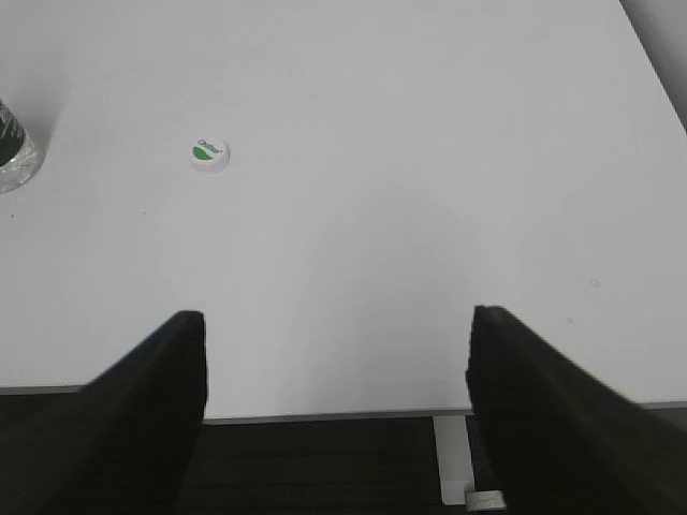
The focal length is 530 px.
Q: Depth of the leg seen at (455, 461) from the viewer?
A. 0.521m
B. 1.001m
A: B
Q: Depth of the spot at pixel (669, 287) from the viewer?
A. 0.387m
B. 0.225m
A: A
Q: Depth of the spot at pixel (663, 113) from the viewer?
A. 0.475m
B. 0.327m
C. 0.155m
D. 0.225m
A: A
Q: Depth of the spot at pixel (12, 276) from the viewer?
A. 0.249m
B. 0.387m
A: B
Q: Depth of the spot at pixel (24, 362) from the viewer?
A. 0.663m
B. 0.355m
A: B
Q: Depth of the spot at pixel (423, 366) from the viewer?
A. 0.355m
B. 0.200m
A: A
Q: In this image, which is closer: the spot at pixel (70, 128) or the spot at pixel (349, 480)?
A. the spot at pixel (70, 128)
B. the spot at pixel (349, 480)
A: A
